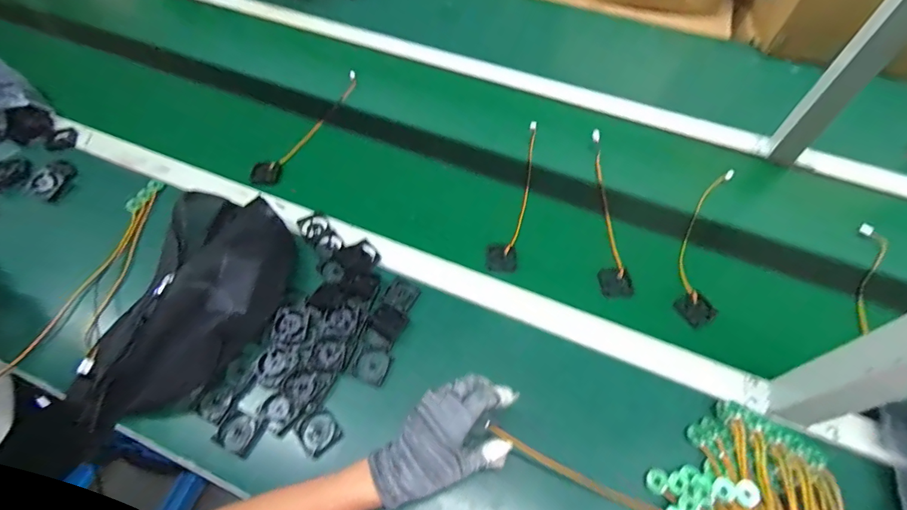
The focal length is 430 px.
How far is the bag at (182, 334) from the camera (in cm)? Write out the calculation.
Opposite edges: (236, 204), (95, 446)
True size: about 33.0 cm
Size in the image = sqrt((236 - 95)^2 + (446 - 204)^2) = 280 px
Depth = focal length * true size / size in the image = 430 * 33.0 / 280 = 50.7 cm
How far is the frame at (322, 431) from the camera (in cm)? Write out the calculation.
Opposite edges: (301, 446), (335, 418)
True size: about 4.8 cm
Size in the image = sqrt((335 - 301)^2 + (446 - 418)^2) = 44 px
Depth = focal length * true size / size in the image = 430 * 4.8 / 44 = 46.9 cm
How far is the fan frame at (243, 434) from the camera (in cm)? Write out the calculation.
Opposite edges: (251, 415), (229, 452)
True size: about 4.7 cm
Size in the image = sqrt((251 - 229)^2 + (452 - 415)^2) = 43 px
Depth = focal length * true size / size in the image = 430 * 4.7 / 43 = 47.0 cm
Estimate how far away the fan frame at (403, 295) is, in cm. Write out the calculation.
Opposite edges: (386, 287), (415, 302)
True size: about 4.2 cm
Size in the image = sqrt((415 - 386)^2 + (302 - 287)^2) = 33 px
Depth = focal length * true size / size in the image = 430 * 4.2 / 33 = 54.7 cm
